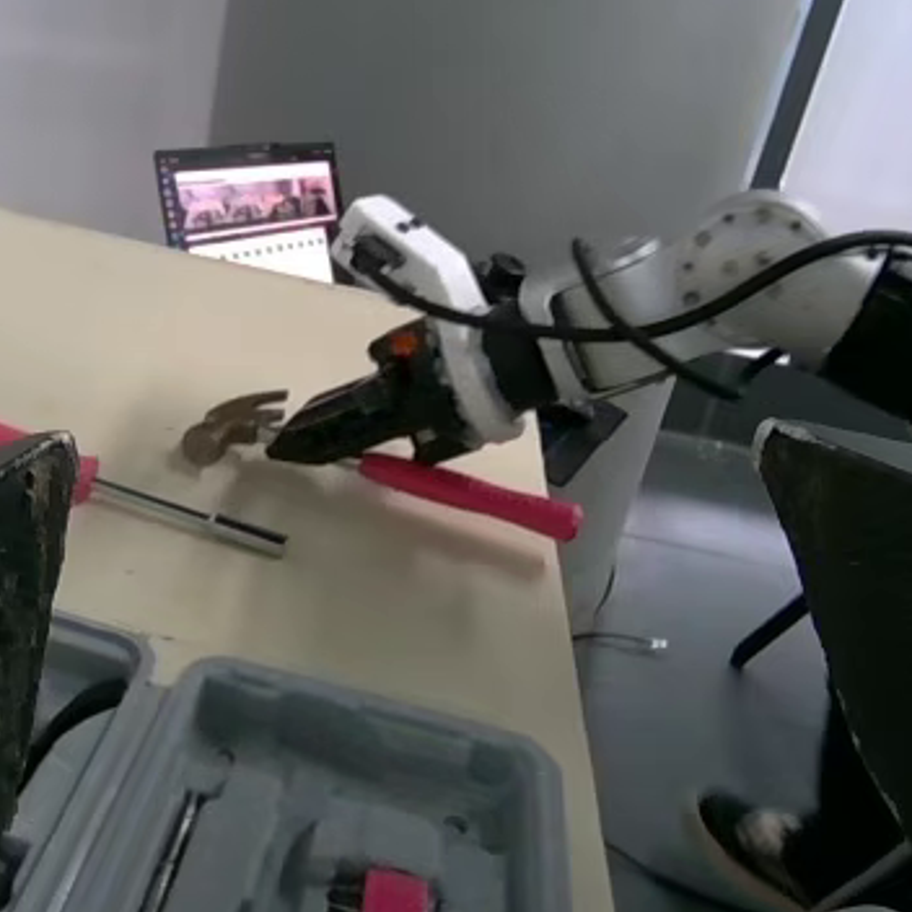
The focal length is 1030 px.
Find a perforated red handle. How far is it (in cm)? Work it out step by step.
Location: (545, 514)
Edge pixels: (362, 458), (579, 526)
Size in the image = sqrt((579 - 362)**2 + (526 - 458)**2) = 227 px
Physical size ~ 10.1 cm
Distance = focal length * physical size / size in the image = 1030 * 10.1 / 227 = 45.8 cm
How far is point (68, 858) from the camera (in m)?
0.23
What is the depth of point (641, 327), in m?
0.40
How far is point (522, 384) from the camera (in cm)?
43.2
